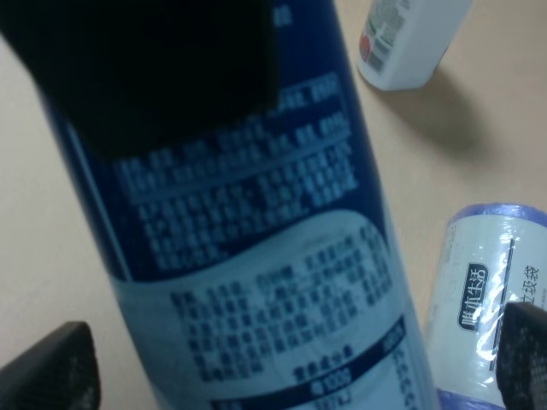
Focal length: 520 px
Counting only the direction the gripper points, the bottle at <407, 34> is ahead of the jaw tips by 24 cm.
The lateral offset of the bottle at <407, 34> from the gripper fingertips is 9 cm right.
